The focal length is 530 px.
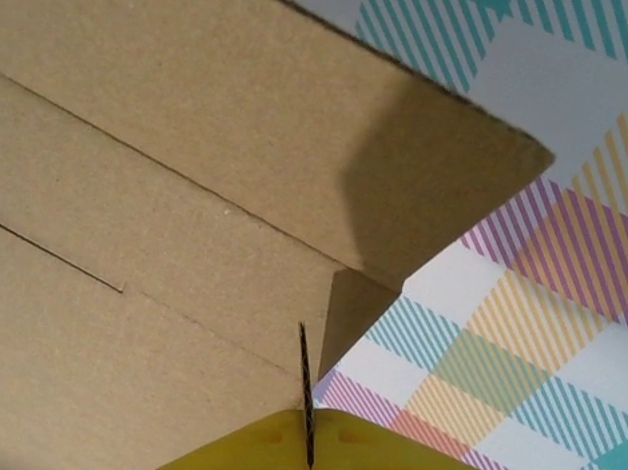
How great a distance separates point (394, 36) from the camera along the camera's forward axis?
35.0 centimetres

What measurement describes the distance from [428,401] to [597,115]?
0.368 metres

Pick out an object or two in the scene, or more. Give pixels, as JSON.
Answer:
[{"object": "paper box", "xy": [88, 187]}]

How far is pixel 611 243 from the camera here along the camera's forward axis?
0.367 m

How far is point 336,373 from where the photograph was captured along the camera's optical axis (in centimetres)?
63.3

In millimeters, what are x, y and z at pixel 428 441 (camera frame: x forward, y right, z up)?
(629, 138, -249)

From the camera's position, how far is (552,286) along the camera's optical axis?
1.352 feet

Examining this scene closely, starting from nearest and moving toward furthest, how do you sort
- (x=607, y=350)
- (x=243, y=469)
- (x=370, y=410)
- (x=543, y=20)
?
1. (x=243, y=469)
2. (x=543, y=20)
3. (x=607, y=350)
4. (x=370, y=410)

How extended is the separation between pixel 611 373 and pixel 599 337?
4.2cm

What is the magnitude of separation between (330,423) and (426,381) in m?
0.507

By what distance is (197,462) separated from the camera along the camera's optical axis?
71 millimetres

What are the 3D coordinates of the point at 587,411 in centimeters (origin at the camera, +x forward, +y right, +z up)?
(47.6, 25.0, -16.2)

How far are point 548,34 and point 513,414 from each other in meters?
0.376

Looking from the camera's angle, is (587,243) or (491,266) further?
(491,266)

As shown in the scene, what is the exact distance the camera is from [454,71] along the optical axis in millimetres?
345

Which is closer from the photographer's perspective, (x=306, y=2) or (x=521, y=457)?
(x=306, y=2)

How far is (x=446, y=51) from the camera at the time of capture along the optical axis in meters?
0.340

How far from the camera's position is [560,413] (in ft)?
1.615
